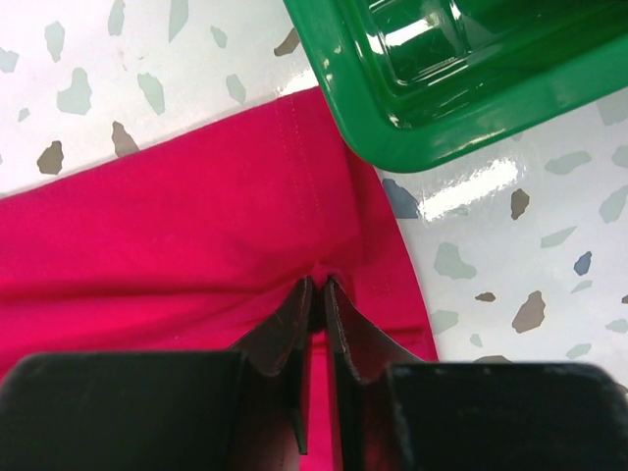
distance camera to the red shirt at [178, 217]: 18 cm
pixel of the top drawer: not in the image
